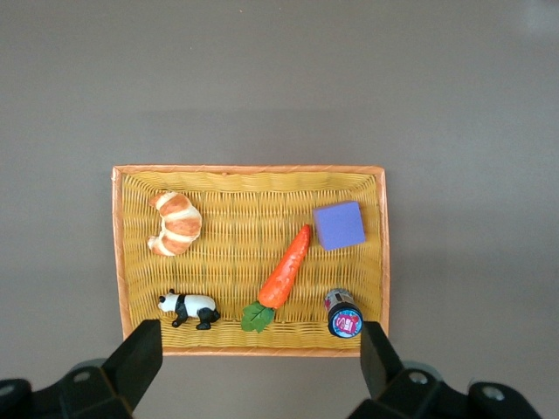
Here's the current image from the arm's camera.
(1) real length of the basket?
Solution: about 396 mm
